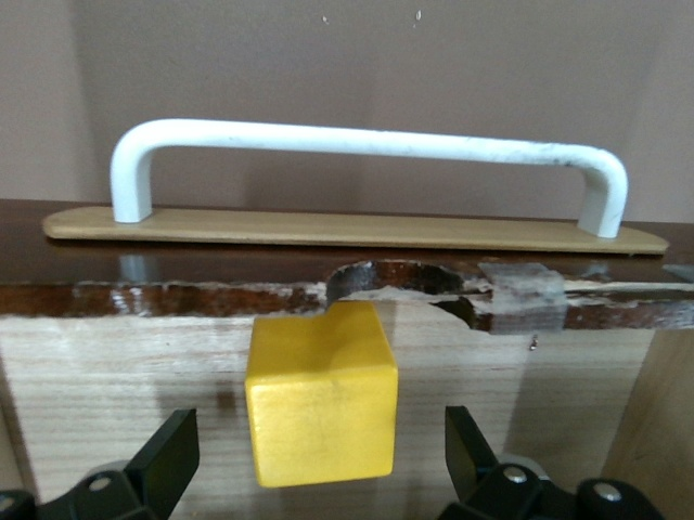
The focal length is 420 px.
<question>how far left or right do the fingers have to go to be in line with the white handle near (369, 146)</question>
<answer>Should be 1.6 centimeters right.</answer>
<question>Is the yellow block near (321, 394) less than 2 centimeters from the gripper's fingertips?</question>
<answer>No.</answer>
